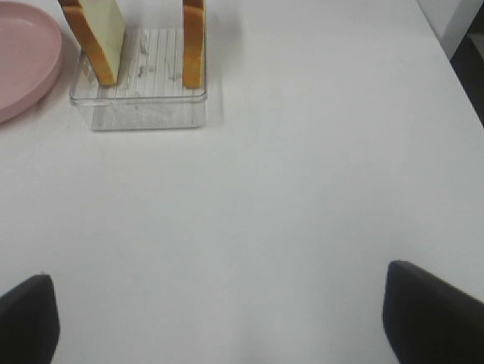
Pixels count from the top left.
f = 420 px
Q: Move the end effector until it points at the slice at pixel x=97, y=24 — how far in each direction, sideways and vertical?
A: left 11.0 centimeters, then up 7.3 centimeters
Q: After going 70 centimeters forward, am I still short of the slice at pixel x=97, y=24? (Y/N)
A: N
